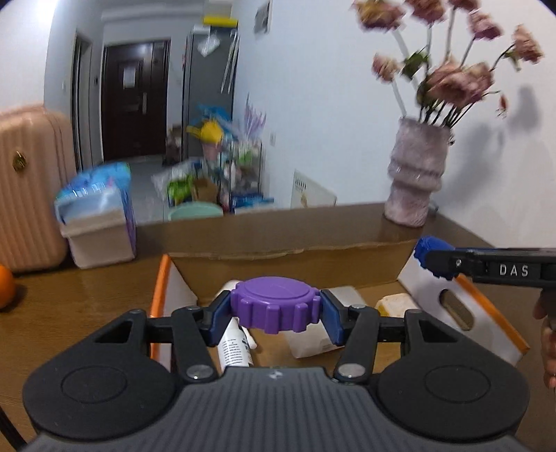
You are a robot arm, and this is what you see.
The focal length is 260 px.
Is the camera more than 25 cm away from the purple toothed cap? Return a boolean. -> False
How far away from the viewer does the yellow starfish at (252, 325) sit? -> Not found
